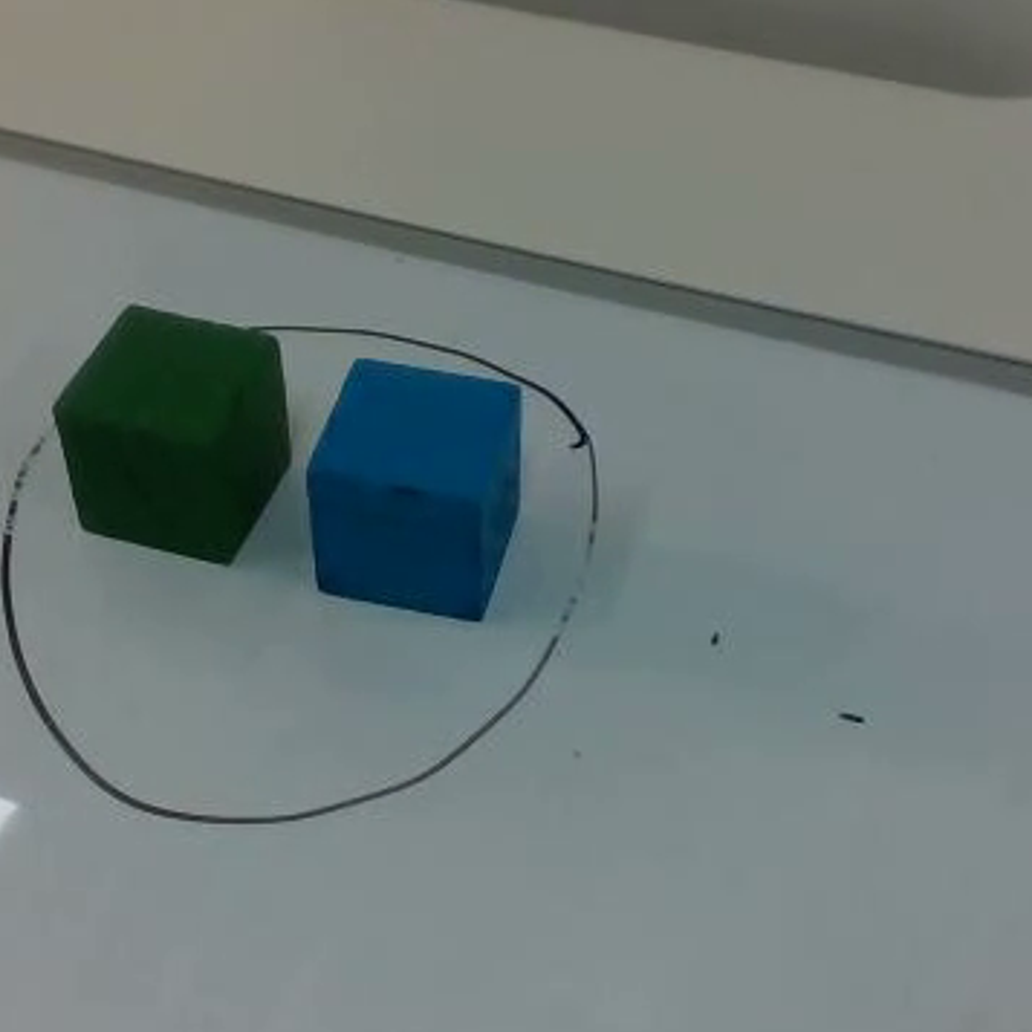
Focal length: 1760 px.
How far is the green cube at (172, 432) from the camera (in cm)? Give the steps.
Real span ≈ 6.7 cm
Edge pixels: (147, 545), (197, 320)
Apparent span = √((197 − 147)² + (545 − 320)²) = 230 px
Depth = focal length × real span / apparent span = 1760 × 6.7 / 230 = 51.3 cm
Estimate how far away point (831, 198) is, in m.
0.654
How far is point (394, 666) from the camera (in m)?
0.492
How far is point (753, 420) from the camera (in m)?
0.565
